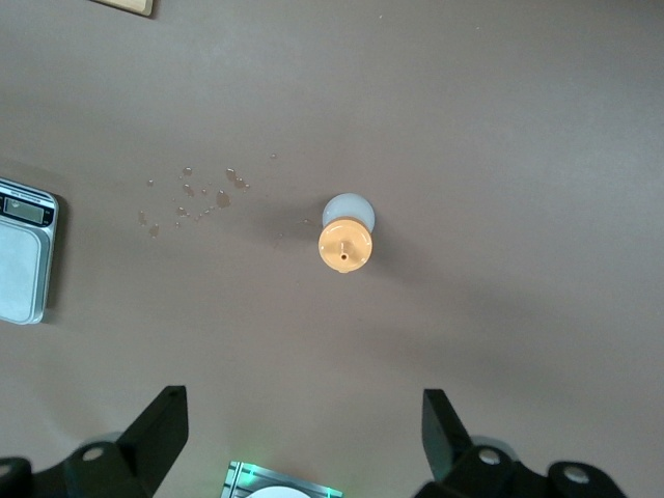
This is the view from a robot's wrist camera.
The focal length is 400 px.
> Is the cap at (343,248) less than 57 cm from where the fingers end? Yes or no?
Yes.
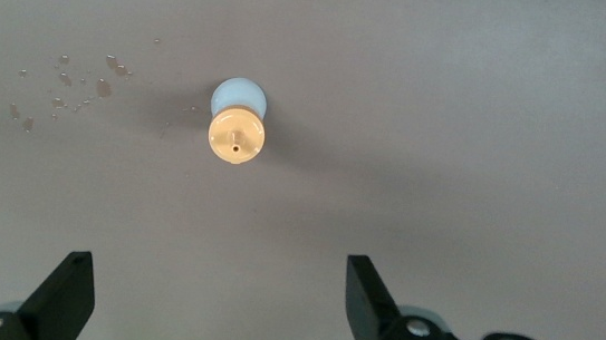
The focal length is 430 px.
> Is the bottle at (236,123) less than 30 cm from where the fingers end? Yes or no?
Yes.
